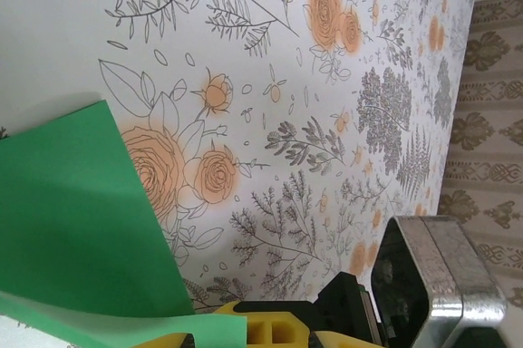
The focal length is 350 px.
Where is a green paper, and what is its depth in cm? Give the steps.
Location: (55, 227)
Endpoints: (12, 137), (80, 310)
Size in the image = sqrt((80 - 12)**2 + (310 - 137)**2) = 186 px
Real size ~ 6.1 cm
Depth = focal length * real size / size in the image = 350 * 6.1 / 186 = 11.5 cm
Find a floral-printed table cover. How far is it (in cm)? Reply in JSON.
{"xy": [285, 124], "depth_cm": 21.4}
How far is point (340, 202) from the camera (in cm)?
29.4
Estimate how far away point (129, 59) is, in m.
0.130
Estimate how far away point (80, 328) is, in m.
0.120
